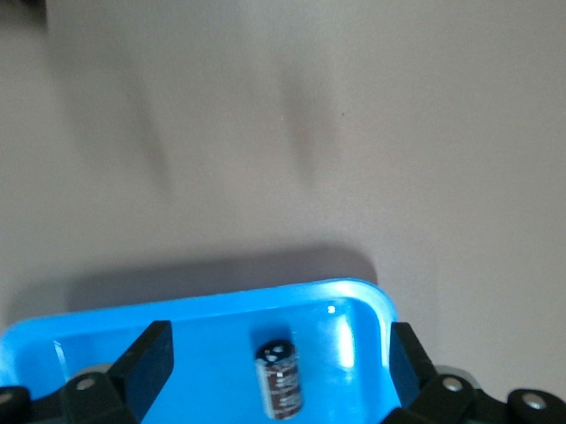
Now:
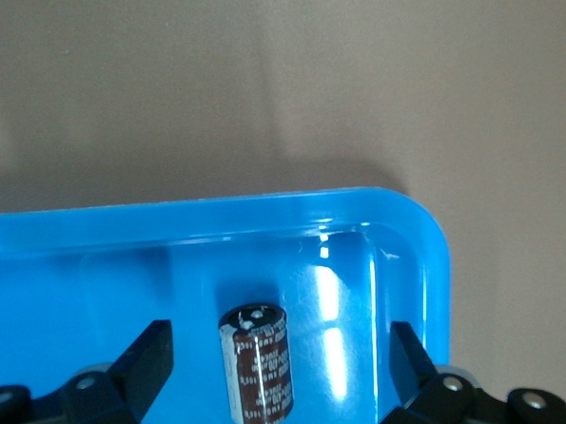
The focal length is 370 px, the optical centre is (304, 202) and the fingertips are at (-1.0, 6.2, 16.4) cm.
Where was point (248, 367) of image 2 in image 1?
[274, 384]
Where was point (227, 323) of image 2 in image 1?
[259, 357]
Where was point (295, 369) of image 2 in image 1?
[304, 383]
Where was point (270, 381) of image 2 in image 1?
[288, 392]
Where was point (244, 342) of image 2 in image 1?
[271, 371]
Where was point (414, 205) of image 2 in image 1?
[372, 287]
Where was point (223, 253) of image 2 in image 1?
[255, 315]
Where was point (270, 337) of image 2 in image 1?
[287, 366]
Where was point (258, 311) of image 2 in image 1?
[277, 347]
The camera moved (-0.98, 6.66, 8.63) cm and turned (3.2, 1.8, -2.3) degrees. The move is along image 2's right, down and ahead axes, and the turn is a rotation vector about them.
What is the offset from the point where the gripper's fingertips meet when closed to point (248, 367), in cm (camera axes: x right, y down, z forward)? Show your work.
Match in image 1: (274, 384)
Lens distortion: small
With the camera's turn undone = (274, 384) rotated by (-3.2, -1.8, 2.3) degrees = (253, 409)
Parallax in y = 409 - 367 = 42 px
Pixels from centre = 409 - 202 = 207 px
Depth = (focal length * move down - pixels from centre * move ahead) / parallax = (370 * 6.66 - 207 * 8.63) / 42 = (2464.2 - 1786.41) / 42 = 677.79 / 42 = 16.1 cm
Right of the camera = (x - centre x) * depth / focal length = (248 - 304) * 16.1 / 370 = -2.4 cm
Down from the camera = (y - centre y) * depth / focal length = (367 - 202) * 16.1 / 370 = 7.2 cm
Offset = (right, down, depth) - fingertips = (-2.4, 7.2, 16.1) - (-1.0, 6.2, 16.4) = (-1.4, 1.0, -0.3) cm
Is that point where the fingertips would close? yes
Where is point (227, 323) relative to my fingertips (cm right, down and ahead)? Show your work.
Match in image 1: (259, 357)
Lens distortion: small
With the camera's turn undone = (259, 357) rotated by (-3.2, -1.8, 2.3) degrees = (239, 380)
Parallax in y = 380 - 323 = 57 px
Pixels from centre = 380 - 202 = 178 px
Depth = (focal length * move down - pixels from centre * move ahead) / parallax = (370 * 6.66 - 178 * 8.63) / 57 = (2464.2 - 1536.14) / 57 = 928.06 / 57 = 16.3 cm
Right of the camera = (x - centre x) * depth / focal length = (227 - 304) * 16.3 / 370 = -3.4 cm
Down from the camera = (y - centre y) * depth / focal length = (323 - 202) * 16.3 / 370 = 5.3 cm
Offset = (right, down, depth) - fingertips = (-3.4, 5.3, 16.3) - (-1.0, 6.2, 16.4) = (-2.4, -0.9, -0.1) cm
Is that point where the fingertips would close? maybe
